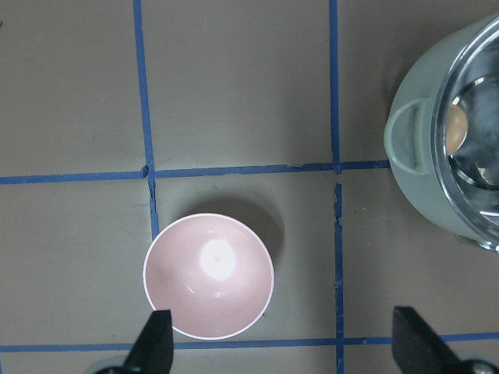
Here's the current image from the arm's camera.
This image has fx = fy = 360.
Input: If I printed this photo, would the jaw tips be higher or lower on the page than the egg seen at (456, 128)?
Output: lower
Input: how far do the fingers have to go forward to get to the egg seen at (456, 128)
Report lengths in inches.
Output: ~9.0 inches
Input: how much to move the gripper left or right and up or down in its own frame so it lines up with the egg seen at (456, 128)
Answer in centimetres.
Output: 19.9 centimetres right / 9.4 centimetres up
